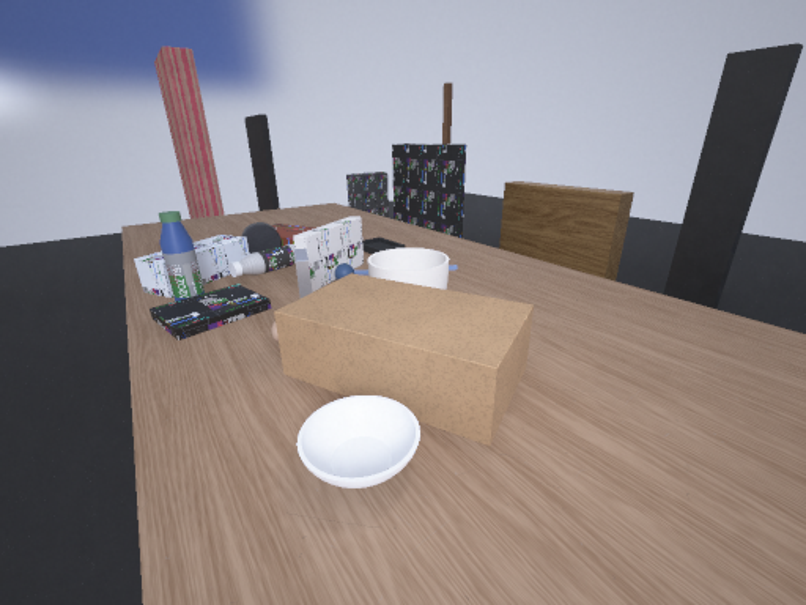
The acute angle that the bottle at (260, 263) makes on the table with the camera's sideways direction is 49°.
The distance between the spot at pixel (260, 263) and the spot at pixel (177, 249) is 175mm.
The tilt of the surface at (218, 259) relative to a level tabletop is 90°.
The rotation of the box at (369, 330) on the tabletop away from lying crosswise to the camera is 29°.
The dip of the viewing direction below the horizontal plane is 23°.
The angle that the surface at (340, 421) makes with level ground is 51°.
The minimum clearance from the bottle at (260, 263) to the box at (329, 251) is 95mm.
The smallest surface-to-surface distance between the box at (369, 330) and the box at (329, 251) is 164mm.
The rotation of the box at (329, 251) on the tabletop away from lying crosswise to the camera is 66°.
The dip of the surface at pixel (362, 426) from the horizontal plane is 45°.
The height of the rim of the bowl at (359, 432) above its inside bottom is 28mm.
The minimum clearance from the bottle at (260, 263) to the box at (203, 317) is 63mm.
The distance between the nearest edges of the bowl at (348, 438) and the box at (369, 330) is 20mm.
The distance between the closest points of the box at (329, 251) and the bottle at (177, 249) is 162mm.
